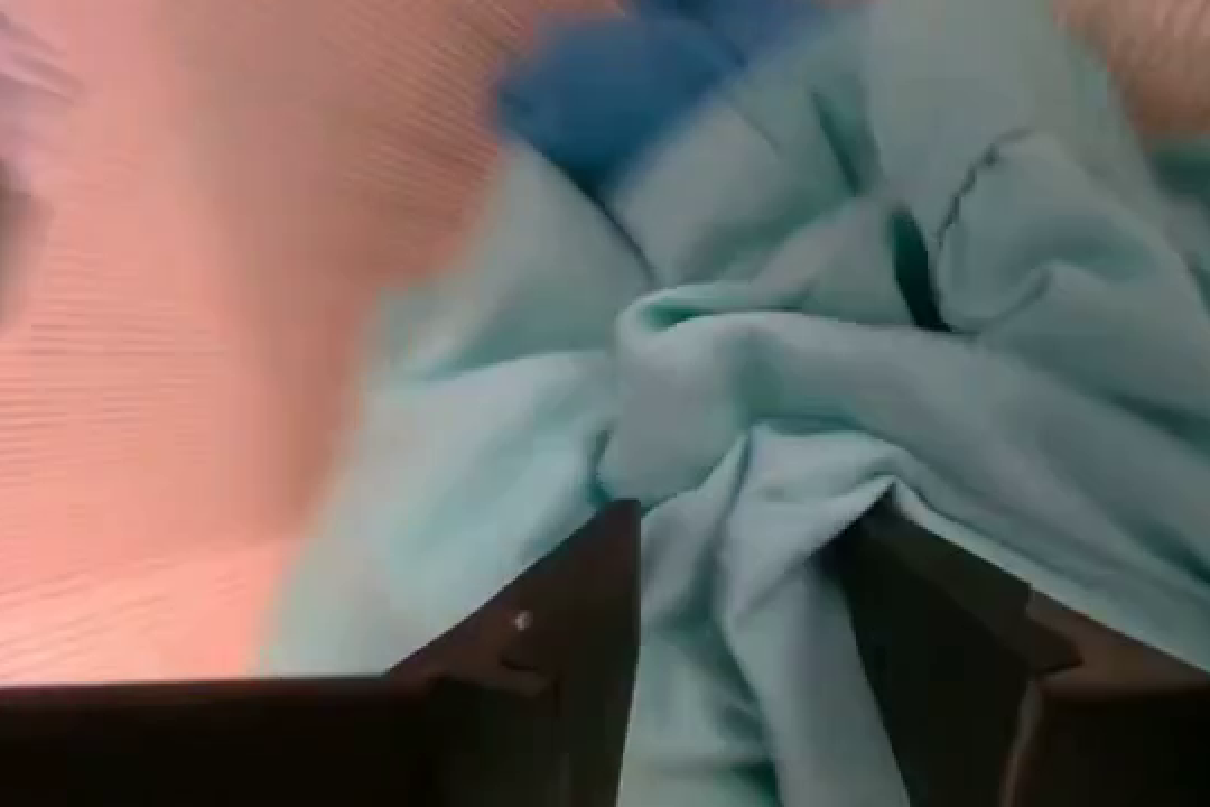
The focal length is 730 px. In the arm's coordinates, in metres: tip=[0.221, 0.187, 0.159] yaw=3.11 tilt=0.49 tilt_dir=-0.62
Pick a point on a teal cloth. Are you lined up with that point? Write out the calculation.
Teal cloth: pixel (733, 449)
Where the gripper would land: (755, 529)
Error right in the image ≈ -0.004 m
Error up in the image ≈ 0.012 m
Image right, in the arm's axes = (cos(yaw), sin(yaw)) = (cos(3.11), sin(3.11)) = (-1.000, 0.032)
Image up, in the arm's axes = (-sin(yaw), cos(yaw)) = (-0.032, -1.000)
Move = error right × image right + error up × image up = -0.004 × (-1.000, 0.032) + 0.012 × (-0.032, -1.000) = (0.004, -0.012) m
Goal = tip + move = (0.221, 0.187) + (0.004, -0.012) = (0.225, 0.175) m
Distance to move = √(0.004² + (-0.012)²) = 0.013 m
Lined up (within 0.02 m)? 0.013 < 0.02, so yes
